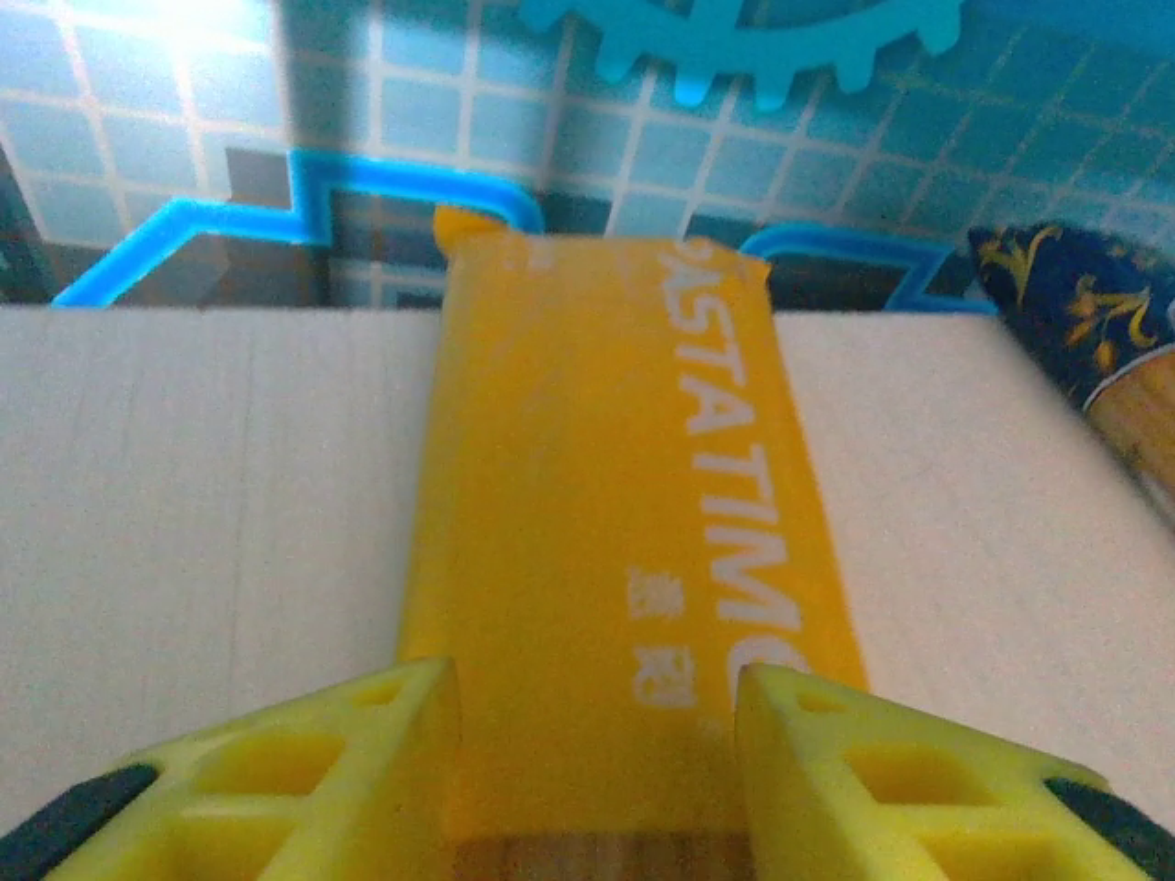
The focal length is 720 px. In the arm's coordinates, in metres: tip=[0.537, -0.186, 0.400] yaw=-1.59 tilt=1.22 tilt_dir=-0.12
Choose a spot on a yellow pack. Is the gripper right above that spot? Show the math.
Yellow pack: at (621, 533)
Where the gripper would land: (578, 730)
Error right in the picture ≈ 0.006 m
Error up in the picture ≈ 0.033 m
Picture right, in the arm's axes = (cos(yaw), sin(yaw)) = (cos(-1.59), sin(-1.59)) = (-0.019, -1.000)
Picture up, in the arm's axes = (-sin(yaw), cos(yaw)) = (1.000, -0.019)
Move = error right × picture right + error up × picture up = 0.006 × (-0.019, -1.000) + 0.033 × (1.000, -0.019) = (0.033, -0.007) m
Goal = tip + move = (0.537, -0.186) + (0.033, -0.007) = (0.570, -0.193) m
Distance to move = √(0.033² + (-0.007)²) = 0.034 m
Lined up (within 0.02 m)? 0.034 ≥ 0.02, so no
